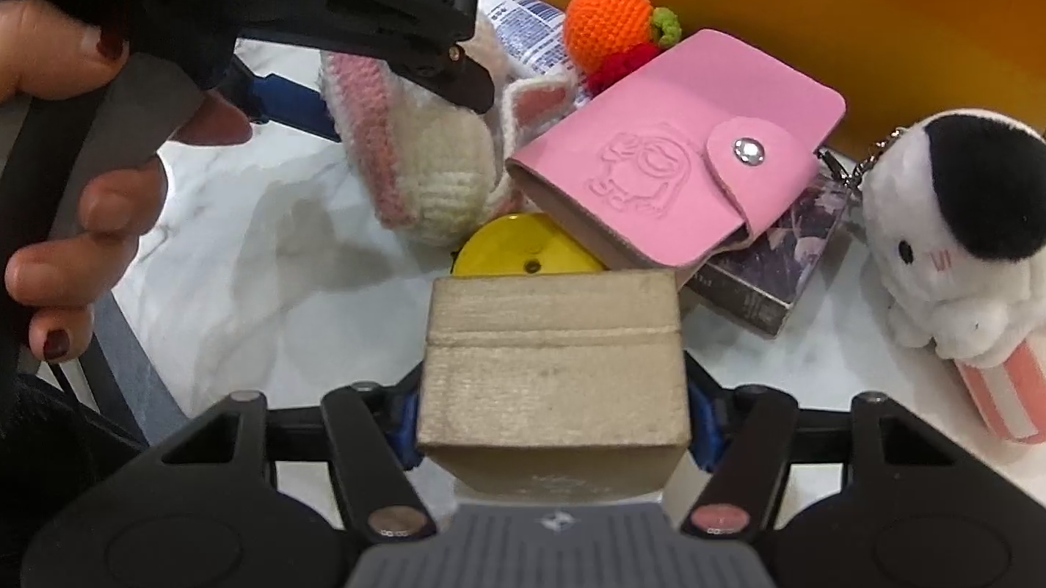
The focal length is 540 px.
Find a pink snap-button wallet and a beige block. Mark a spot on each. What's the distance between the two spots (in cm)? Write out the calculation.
Pink snap-button wallet: at (680, 163), depth ≈ 14.2 cm
Beige block: at (552, 368), depth ≈ 9.7 cm
Difference in the image plane ≈ 5.5 cm
Depth difference = 14.2 − 9.7 = 4.5 cm
Distance = √(difference in the image plane² + depth difference²) = √(5.5² + 4.5²) = 7.1 cm
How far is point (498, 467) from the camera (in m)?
0.098
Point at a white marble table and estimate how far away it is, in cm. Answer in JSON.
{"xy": [864, 361], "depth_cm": 15.1}
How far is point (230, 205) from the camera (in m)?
0.206
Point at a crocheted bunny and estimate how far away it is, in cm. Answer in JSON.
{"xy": [423, 148], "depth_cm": 15.3}
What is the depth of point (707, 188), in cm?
13.7
